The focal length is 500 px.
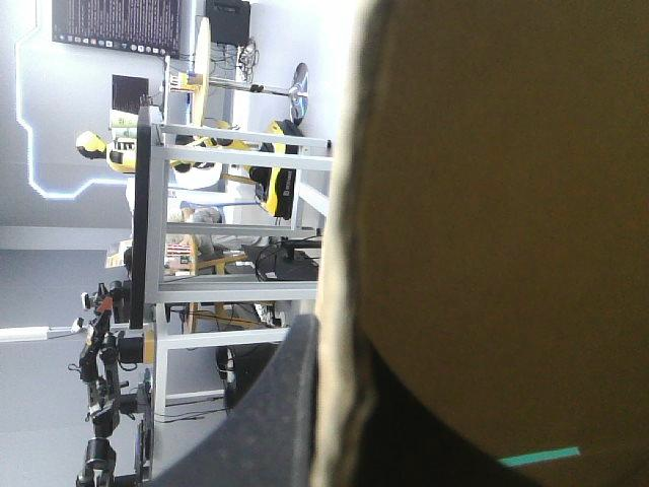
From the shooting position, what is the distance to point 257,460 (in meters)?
0.063

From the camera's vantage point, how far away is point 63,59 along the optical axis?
4897 mm

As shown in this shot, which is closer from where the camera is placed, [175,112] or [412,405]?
[412,405]

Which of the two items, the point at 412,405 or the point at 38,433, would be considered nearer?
the point at 412,405

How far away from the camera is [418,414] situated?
0.246ft

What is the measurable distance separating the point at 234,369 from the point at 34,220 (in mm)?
3237

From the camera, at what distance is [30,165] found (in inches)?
200.84

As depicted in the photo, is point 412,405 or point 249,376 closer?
point 412,405

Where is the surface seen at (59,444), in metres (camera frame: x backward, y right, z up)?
(-3.262, -1.680, -1.459)

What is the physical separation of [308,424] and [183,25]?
220.10 inches

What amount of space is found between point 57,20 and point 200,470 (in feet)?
18.481

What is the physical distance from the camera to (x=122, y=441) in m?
3.261

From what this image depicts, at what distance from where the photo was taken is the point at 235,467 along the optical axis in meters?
0.062

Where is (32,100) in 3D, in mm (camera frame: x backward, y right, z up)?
(-4939, -2799, 1147)

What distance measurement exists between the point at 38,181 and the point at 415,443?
5884 mm

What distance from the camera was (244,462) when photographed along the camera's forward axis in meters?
0.063

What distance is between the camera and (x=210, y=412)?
344.6cm

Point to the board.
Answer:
(507, 203)
